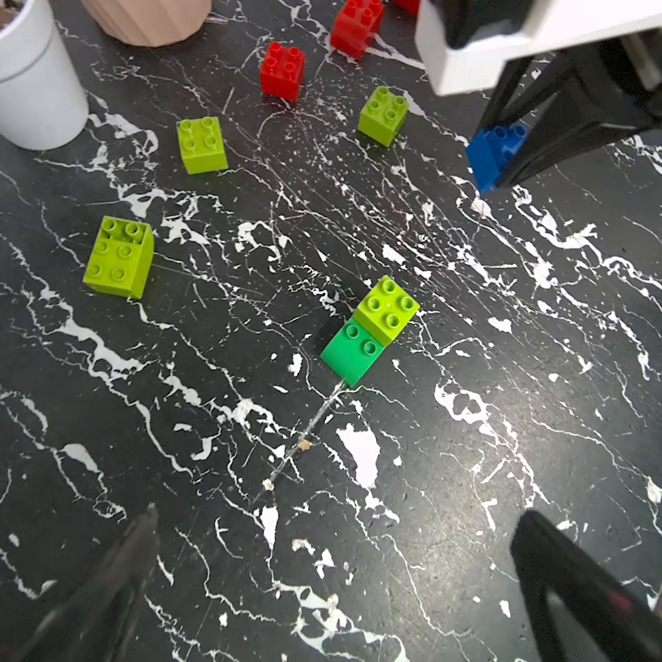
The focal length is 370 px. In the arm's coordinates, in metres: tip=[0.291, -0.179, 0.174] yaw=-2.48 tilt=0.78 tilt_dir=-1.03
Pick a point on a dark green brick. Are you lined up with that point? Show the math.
Dark green brick: pixel (351, 353)
Where the gripper would land if lowered vertically: (310, 480)
Gap right in the picture ≈ 0.026 m
Gap up in the picture ≈ 0.077 m
Picture right, in the arm's axes = (cos(yaw), sin(yaw)) = (cos(-2.48), sin(-2.48)) = (-0.789, -0.614)
Picture up, in the arm's axes = (-sin(yaw), cos(yaw)) = (0.614, -0.789)
Move = gap right × picture right + gap up × picture up = 0.026 × (-0.789, -0.614) + 0.077 × (0.614, -0.789) = (0.027, -0.077) m
Target = tip + move = (0.291, -0.179) + (0.027, -0.077) = (0.318, -0.256) m
Length of the move = √(0.027² + (-0.077)²) = 0.082 m
Lined up (within 0.02 m)? 0.082 ≥ 0.02, so no
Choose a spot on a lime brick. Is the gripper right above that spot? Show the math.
Lime brick: pixel (386, 308)
Where the gripper would land if lowered vertically: (310, 480)
Gap right in the picture ≈ 0.047 m
Gap up in the picture ≈ 0.101 m
Picture right, in the arm's axes = (cos(yaw), sin(yaw)) = (cos(-2.48), sin(-2.48)) = (-0.789, -0.614)
Picture up, in the arm's axes = (-sin(yaw), cos(yaw)) = (0.614, -0.789)
Move = gap right × picture right + gap up × picture up = 0.047 × (-0.789, -0.614) + 0.101 × (0.614, -0.789) = (0.025, -0.109) m
Target = tip + move = (0.291, -0.179) + (0.025, -0.109) = (0.316, -0.288) m
Length of the move = √(0.025² + (-0.109)²) = 0.112 m
Lined up (within 0.02 m)? 0.112 ≥ 0.02, so no
